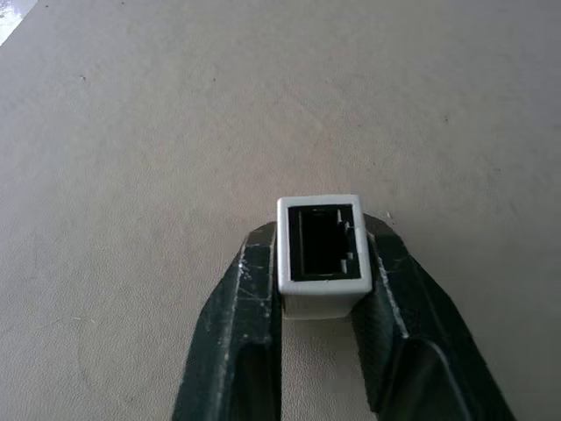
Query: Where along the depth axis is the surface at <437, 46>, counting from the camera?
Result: In this image, the depth of the surface at <437, 46> is roughly 14.0 centimeters.
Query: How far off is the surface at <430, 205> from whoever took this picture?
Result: Looking through the camera, the surface at <430, 205> is about 10.7 centimeters away.
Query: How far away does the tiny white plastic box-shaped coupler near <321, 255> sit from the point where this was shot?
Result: From the lens, the tiny white plastic box-shaped coupler near <321, 255> is about 8.2 centimeters away.
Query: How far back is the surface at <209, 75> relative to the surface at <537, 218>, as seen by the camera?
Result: Relative to the surface at <537, 218>, the surface at <209, 75> is further back by 4.1 centimeters.
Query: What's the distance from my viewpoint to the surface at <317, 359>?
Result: The distance from the camera to the surface at <317, 359> comes out to 8.5 centimeters.
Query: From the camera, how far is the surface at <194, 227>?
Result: Measured from the camera, the surface at <194, 227> is 11.0 centimeters away.
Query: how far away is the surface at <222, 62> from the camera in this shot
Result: The surface at <222, 62> lies at roughly 14.7 centimeters from the camera.
